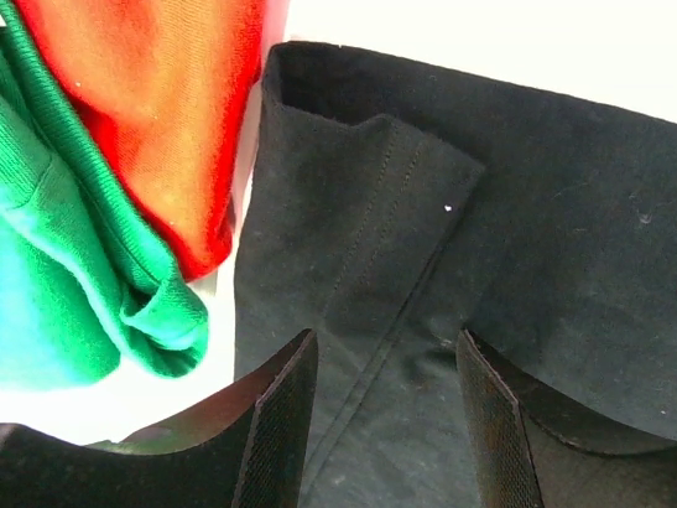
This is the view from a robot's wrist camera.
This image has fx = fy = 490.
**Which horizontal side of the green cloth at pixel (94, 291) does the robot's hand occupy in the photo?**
Right.

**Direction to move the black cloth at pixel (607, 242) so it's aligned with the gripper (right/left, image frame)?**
Left.

